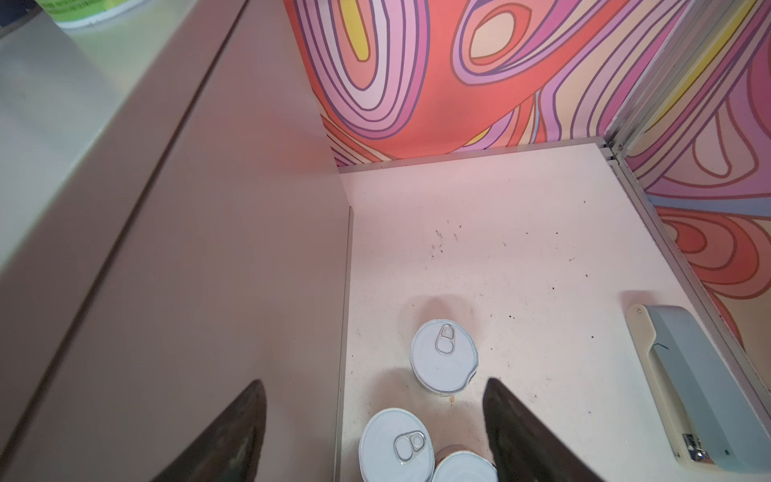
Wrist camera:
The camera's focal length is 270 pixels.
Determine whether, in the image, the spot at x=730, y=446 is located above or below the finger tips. In the image, the spot at x=730, y=446 is below the finger tips.
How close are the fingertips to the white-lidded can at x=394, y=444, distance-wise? Distance is 23.1 centimeters.
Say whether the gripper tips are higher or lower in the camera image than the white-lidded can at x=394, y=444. In the camera image, the gripper tips appear higher than the white-lidded can at x=394, y=444.
